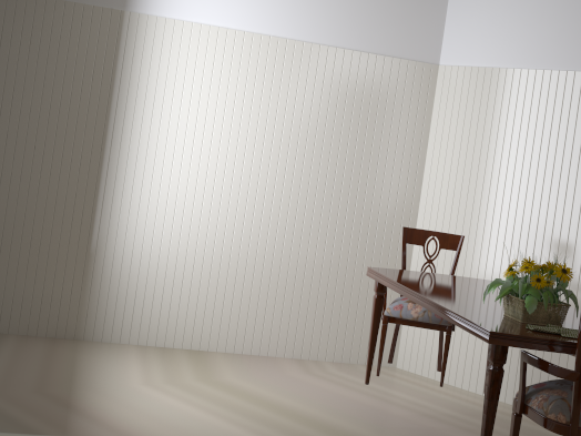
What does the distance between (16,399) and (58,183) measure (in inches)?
64.7

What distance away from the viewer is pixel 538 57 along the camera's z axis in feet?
18.5

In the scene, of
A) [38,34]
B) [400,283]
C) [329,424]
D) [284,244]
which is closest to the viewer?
[400,283]

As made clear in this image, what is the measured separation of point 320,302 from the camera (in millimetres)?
6159

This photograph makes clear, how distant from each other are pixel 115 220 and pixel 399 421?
6.83 ft

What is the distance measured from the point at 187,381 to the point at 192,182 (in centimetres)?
127

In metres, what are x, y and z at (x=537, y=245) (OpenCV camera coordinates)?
(1.42, 0.16, 5.57)

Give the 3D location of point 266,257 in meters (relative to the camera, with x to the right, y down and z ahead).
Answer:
(-0.14, 0.24, 6.07)

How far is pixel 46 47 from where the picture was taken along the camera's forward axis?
5.73 m

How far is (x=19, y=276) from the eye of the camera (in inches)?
229

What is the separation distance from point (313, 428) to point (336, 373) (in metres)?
1.27

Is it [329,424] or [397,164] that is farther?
[397,164]

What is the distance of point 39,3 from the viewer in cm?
570

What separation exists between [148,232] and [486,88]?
7.27 feet

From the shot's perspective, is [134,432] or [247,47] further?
[247,47]

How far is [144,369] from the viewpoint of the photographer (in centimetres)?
538

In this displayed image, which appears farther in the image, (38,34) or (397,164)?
(397,164)

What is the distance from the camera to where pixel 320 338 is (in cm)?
618

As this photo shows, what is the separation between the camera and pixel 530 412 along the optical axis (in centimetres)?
330

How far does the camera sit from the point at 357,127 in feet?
20.0

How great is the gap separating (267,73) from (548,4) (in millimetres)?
1729

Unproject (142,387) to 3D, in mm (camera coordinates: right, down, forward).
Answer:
(-729, 838, 4999)

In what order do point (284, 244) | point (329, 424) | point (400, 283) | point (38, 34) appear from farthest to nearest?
1. point (284, 244)
2. point (38, 34)
3. point (329, 424)
4. point (400, 283)
